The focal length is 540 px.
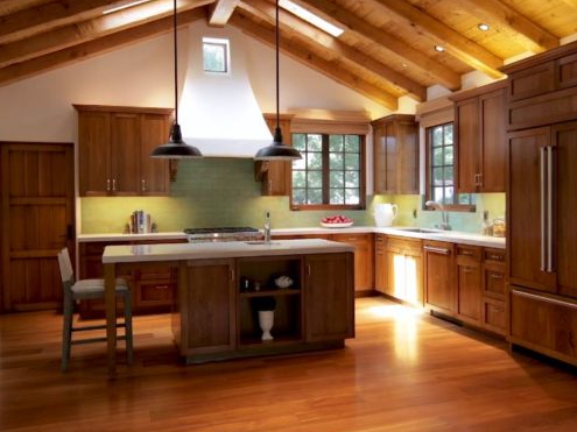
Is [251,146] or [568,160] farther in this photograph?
[251,146]

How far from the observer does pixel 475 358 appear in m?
4.51

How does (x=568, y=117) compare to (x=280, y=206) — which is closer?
(x=568, y=117)

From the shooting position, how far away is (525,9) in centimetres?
480

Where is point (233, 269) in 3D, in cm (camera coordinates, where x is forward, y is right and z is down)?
(449, -45, 44)

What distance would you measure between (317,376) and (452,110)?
12.3ft

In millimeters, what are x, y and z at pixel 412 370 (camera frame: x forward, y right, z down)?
(4212, 972, 1215)

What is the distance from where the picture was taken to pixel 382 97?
7790 millimetres

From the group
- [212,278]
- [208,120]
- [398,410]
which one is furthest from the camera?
[208,120]

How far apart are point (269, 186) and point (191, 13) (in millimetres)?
2408

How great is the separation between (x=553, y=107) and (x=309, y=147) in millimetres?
4019

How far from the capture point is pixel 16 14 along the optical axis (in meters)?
4.95

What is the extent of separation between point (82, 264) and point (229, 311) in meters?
2.56

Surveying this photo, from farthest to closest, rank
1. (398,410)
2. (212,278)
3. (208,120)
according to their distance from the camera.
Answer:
1. (208,120)
2. (212,278)
3. (398,410)

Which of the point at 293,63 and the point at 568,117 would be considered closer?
the point at 568,117

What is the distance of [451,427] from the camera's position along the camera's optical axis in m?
3.17

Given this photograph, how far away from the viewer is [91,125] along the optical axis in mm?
6477

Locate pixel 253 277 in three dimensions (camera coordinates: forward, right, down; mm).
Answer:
(4792, -306, 546)

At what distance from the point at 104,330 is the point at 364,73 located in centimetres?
474

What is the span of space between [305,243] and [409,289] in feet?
6.96

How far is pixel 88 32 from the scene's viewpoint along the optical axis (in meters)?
5.83

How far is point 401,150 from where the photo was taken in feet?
23.7

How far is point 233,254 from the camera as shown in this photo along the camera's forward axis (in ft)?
14.7
